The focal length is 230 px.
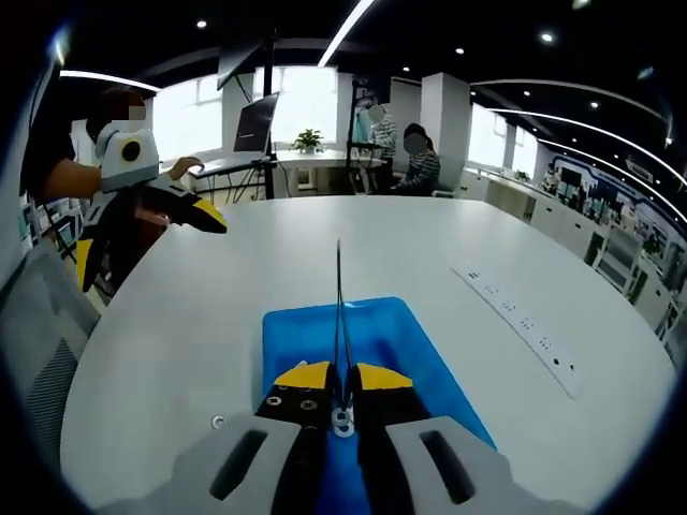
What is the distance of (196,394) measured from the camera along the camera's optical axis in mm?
142

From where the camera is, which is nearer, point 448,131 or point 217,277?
point 217,277

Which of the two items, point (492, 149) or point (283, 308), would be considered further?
point (492, 149)

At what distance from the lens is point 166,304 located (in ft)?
0.76

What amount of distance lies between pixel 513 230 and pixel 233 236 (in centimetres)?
78.8

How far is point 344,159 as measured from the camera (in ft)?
6.47

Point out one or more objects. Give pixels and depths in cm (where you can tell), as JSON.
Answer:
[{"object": "blue container", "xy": [392, 332], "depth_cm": 20.2}, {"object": "single washer", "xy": [219, 423]}, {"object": "metal tweezers", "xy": [339, 302]}, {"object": "white power strip", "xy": [522, 312], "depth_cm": 25.1}]

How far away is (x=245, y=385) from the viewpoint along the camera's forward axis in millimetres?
162

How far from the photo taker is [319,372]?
0.313 feet

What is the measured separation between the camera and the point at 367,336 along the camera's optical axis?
0.21 metres

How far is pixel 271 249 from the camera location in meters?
0.38

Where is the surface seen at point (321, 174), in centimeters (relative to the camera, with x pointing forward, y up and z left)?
(268.0, 109.2, 29.7)

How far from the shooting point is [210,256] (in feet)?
1.13

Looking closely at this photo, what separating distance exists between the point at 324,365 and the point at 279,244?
32.1 centimetres

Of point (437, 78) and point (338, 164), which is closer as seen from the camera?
point (338, 164)

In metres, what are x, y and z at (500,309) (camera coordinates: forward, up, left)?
(0.260, -0.068, -0.219)

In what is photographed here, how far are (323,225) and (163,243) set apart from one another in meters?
0.37

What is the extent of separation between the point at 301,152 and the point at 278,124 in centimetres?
135.0
